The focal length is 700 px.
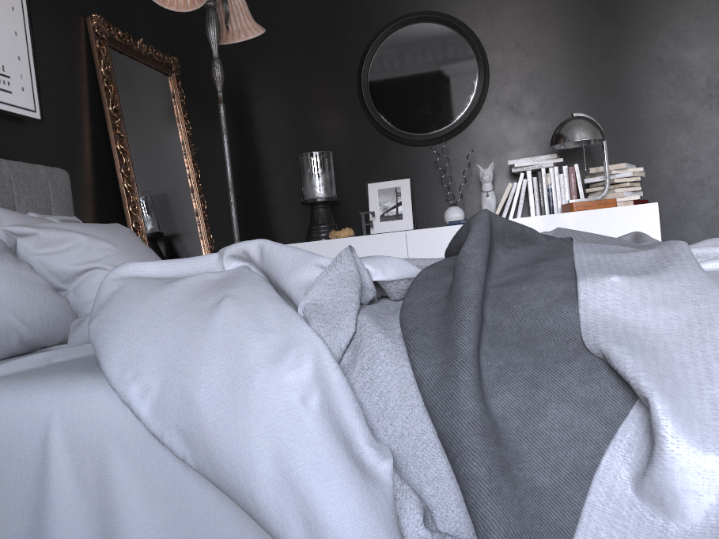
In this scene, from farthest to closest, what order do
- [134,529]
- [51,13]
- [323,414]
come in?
1. [51,13]
2. [134,529]
3. [323,414]

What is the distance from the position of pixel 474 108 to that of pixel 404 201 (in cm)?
79

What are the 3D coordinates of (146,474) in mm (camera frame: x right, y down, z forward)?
(-381, 368, 1246)

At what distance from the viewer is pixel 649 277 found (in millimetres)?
1111

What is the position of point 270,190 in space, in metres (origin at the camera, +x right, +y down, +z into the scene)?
(-0.66, -0.59, 5.21)

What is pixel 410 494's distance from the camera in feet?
3.05

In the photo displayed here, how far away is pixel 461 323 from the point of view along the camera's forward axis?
42.6 inches

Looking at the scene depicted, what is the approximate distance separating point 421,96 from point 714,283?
159 inches

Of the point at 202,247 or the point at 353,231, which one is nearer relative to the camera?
the point at 202,247

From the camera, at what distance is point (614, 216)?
4.10 m

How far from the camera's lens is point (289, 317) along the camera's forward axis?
1257 millimetres

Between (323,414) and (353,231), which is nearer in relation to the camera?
(323,414)

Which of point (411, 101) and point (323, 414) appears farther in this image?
point (411, 101)

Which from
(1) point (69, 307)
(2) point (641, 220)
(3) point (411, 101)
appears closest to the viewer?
(1) point (69, 307)

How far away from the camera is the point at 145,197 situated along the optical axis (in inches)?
156

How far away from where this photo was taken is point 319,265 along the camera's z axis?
141 cm

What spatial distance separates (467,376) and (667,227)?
413 centimetres

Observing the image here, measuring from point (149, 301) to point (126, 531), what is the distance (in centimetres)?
44

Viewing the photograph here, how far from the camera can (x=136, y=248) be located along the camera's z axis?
258 centimetres

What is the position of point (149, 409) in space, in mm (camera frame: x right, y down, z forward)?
(-367, 246, 1222)

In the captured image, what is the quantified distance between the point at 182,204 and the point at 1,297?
2.65 meters

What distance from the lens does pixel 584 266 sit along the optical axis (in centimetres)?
120

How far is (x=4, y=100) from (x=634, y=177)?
349cm
